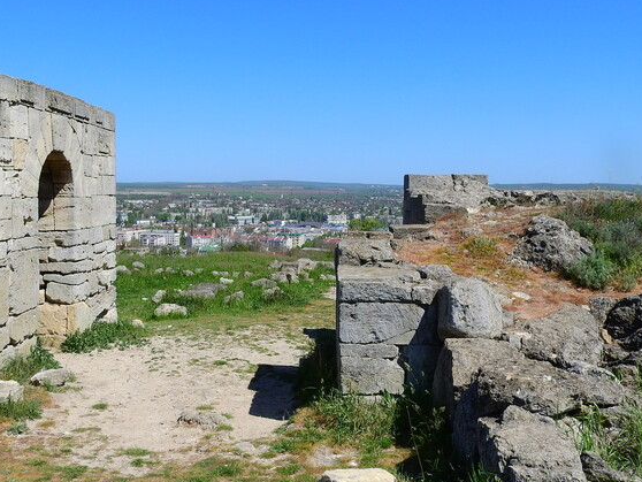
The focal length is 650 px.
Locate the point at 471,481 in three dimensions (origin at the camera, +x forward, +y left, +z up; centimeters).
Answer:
(455, -103, -166)

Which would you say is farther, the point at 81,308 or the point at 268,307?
the point at 268,307

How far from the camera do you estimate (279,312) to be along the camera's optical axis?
13.6m

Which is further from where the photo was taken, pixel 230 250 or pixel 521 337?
pixel 230 250

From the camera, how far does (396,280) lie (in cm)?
658

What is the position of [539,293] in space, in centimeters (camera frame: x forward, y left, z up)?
(770, -251, -61)

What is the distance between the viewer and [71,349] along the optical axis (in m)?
9.77

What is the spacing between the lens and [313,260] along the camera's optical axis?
66.4ft

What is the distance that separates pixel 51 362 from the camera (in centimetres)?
884

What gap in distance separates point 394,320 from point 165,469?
8.54 feet

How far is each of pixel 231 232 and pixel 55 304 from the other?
18.7m

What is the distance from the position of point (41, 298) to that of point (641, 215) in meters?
9.13

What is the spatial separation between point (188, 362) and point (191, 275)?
728 centimetres

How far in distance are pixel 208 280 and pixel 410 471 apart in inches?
456

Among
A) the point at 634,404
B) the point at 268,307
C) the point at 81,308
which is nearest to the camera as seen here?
the point at 634,404

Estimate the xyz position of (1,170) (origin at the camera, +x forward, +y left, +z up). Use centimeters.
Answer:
(796, 408, 90)

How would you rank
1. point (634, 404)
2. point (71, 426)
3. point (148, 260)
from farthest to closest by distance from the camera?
point (148, 260)
point (71, 426)
point (634, 404)

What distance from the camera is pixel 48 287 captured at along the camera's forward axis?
9.94 metres

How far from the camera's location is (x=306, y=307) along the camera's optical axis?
14.1 m

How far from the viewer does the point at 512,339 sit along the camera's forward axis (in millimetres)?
6139

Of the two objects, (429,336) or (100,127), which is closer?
(429,336)

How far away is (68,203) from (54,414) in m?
3.91

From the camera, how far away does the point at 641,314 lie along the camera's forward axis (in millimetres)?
6393
